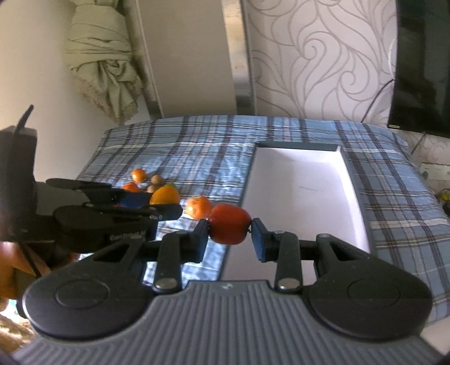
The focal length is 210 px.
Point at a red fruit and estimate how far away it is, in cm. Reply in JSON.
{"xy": [228, 222], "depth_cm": 13.6}
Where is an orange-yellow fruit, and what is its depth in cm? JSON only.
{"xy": [199, 207], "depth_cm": 31.1}
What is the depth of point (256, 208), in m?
0.32
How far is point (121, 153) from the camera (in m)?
0.55
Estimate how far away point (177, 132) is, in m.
0.57
